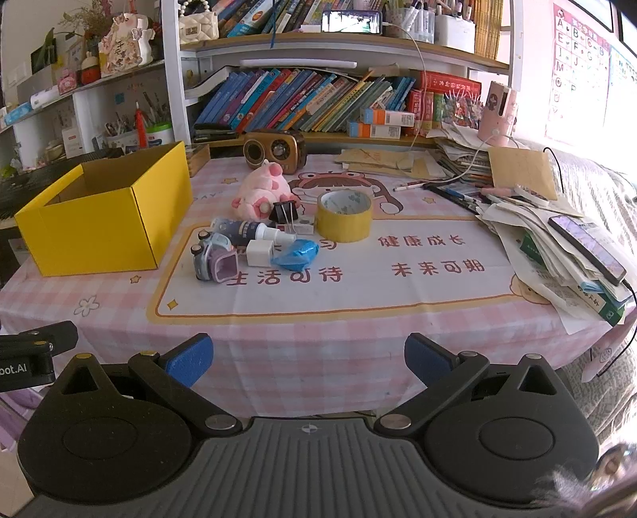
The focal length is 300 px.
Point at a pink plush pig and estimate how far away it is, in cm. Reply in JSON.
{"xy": [266, 186], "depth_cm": 40.1}
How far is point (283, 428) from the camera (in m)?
0.055
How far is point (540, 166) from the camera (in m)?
0.483
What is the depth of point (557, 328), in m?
0.267
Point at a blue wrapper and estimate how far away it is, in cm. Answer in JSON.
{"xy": [301, 252], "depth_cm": 33.6}
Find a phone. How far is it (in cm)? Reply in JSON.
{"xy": [363, 22], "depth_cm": 53.5}
